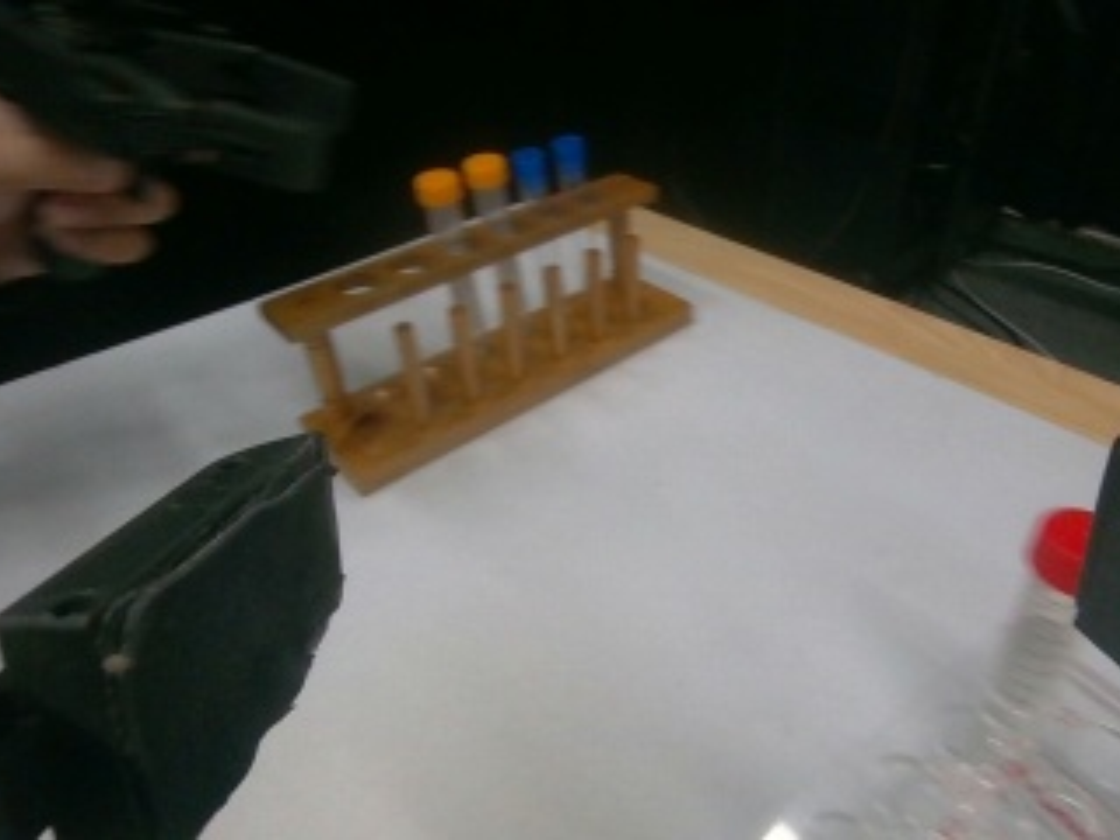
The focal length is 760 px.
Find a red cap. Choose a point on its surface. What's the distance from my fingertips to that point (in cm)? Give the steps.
Where the fingertips would meet: at (688, 463), depth ≈ 11.2 cm
Red cap: at (1058, 544), depth ≈ 17.3 cm
Ahead = object depth - fingertip depth = 17.3 - 11.2 = 6.1 cm
Right of the fingertips ≈ 8.9 cm
Down from the fingertips ≈ 2.2 cm
Distance = √(ahead² + right² + down²) = √(6.1² + 8.9² + 2.2²) = 11.0 cm
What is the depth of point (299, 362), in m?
0.480
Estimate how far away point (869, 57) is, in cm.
139.9
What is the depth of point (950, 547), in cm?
34.0
